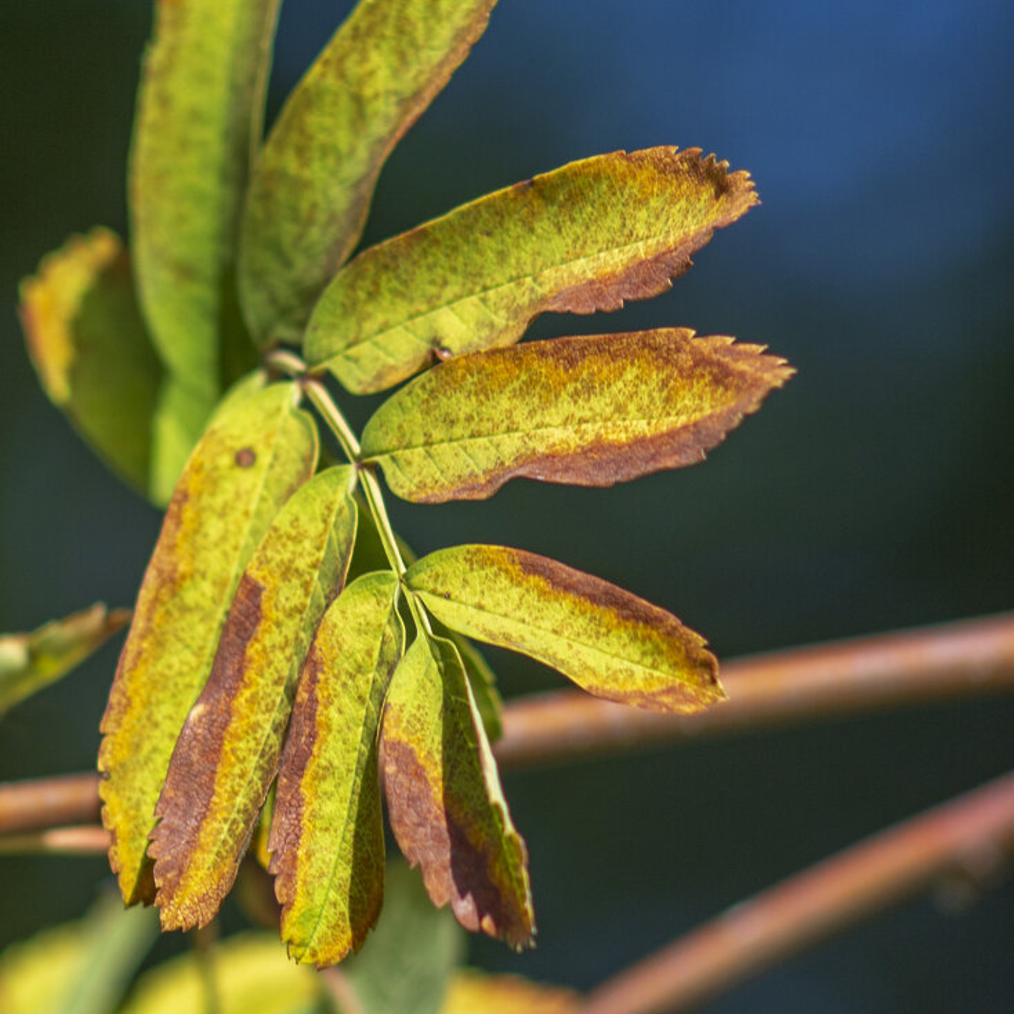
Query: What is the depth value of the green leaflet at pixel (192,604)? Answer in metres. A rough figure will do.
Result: 0.12
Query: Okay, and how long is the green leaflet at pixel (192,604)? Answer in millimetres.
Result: 44
